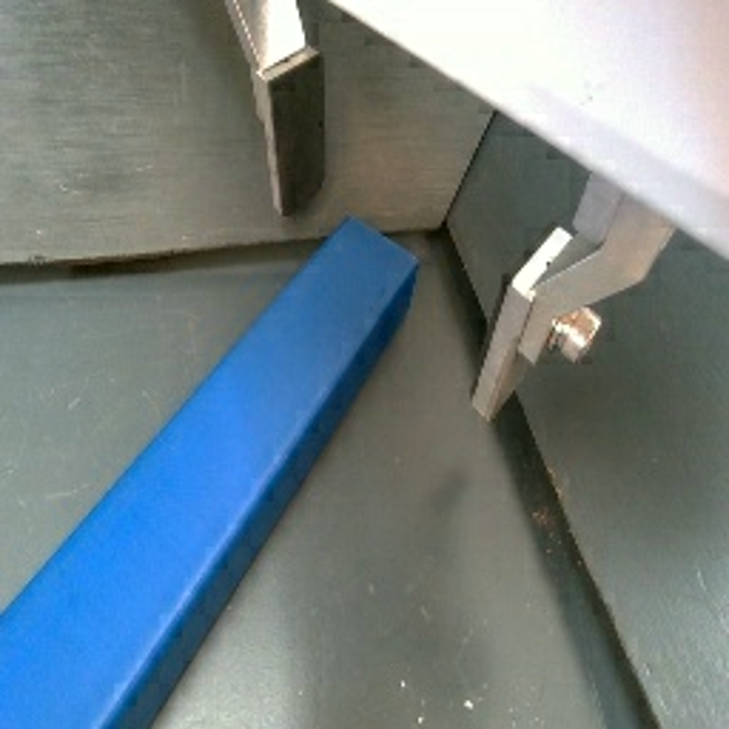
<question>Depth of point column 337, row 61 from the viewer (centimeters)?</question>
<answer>17.4 centimeters or so.</answer>
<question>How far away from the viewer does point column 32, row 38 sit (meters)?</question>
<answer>That's 0.150 meters.</answer>
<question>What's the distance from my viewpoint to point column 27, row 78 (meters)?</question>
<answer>It's about 0.151 meters away.</answer>
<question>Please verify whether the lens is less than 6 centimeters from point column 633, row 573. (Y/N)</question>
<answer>N</answer>
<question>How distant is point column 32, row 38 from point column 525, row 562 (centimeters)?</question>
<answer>Approximately 20.6 centimeters.</answer>
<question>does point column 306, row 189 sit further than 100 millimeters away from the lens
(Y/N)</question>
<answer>Y</answer>
